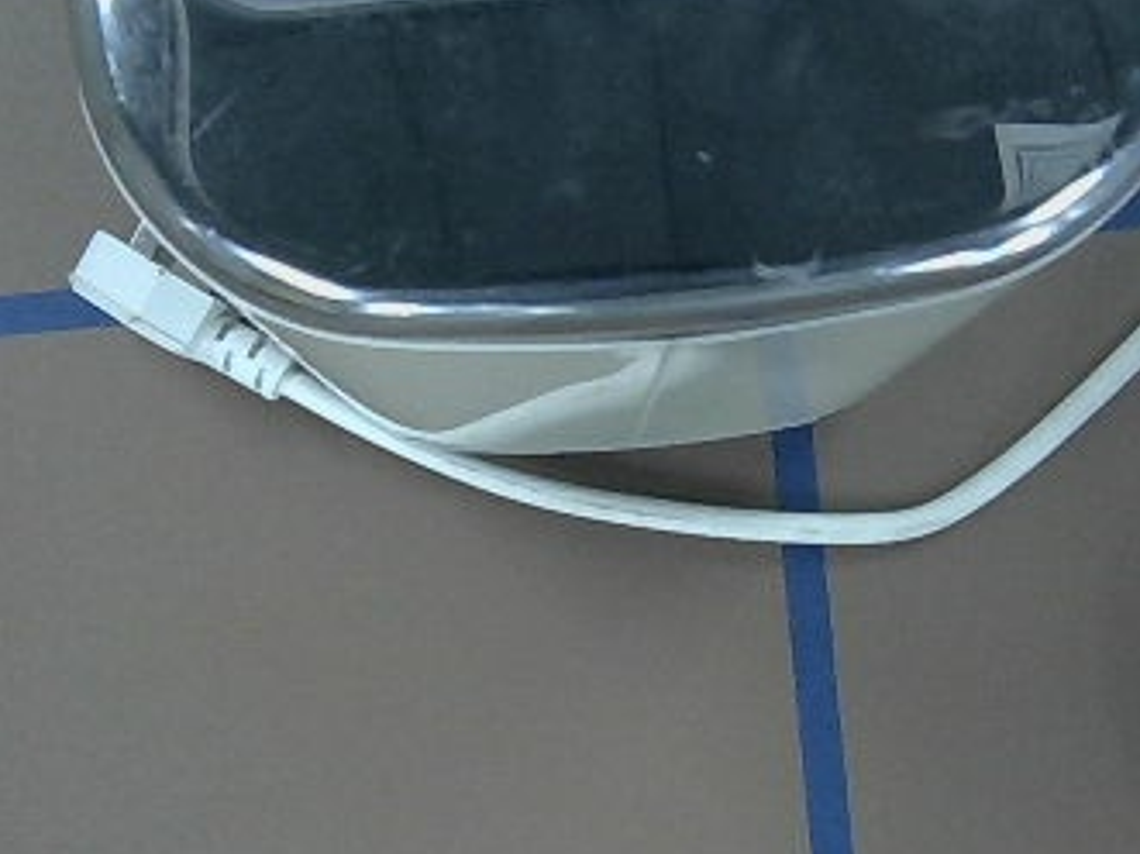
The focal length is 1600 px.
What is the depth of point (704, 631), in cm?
38.6
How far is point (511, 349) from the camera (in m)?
0.216
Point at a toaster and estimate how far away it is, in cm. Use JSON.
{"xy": [645, 118], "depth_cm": 20.4}
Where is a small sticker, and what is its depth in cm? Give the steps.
Position in the image: (1048, 153)
Endpoints: (1005, 168), (1101, 160)
Apparent size = sqrt((1101 - 1005)^2 + (168 - 160)^2) = 96 px
Actual size ≈ 1.2 cm
Distance = focal length * actual size / apparent size = 1600 * 1.2 / 96 = 20.0 cm
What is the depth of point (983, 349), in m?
0.384
